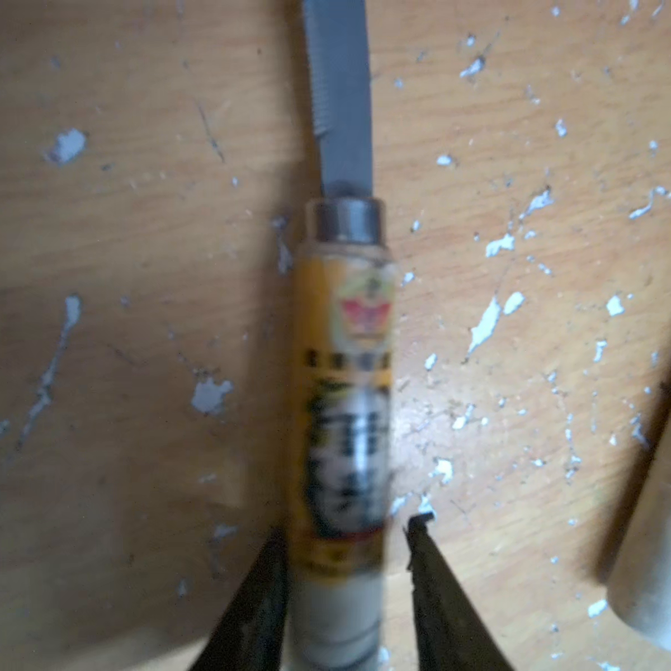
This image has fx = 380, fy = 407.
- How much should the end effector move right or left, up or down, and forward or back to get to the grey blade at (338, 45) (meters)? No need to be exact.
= 0.00 to the left / 0.10 up / 0.03 forward
